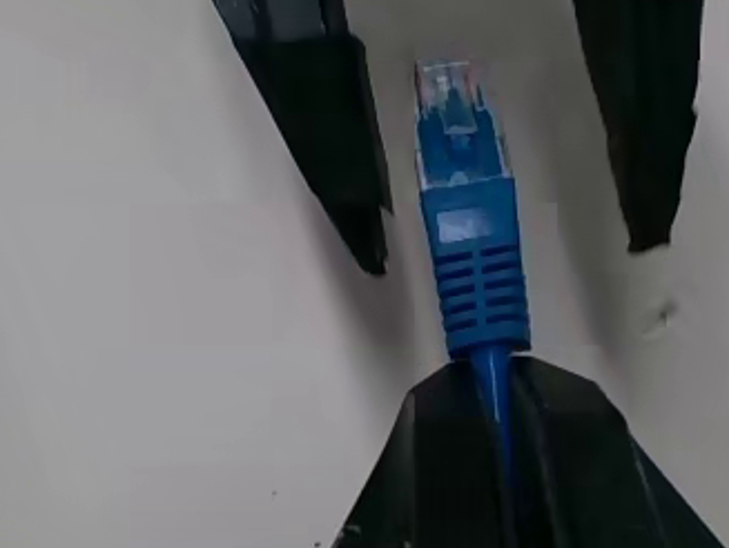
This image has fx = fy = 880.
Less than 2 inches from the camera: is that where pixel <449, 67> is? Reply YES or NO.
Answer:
NO
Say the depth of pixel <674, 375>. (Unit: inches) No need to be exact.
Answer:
6 inches
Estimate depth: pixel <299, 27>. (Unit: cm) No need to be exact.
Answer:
11 centimetres
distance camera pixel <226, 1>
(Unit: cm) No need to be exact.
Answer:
11 centimetres
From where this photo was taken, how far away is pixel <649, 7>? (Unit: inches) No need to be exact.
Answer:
4 inches
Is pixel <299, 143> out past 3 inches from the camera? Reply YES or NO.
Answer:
YES
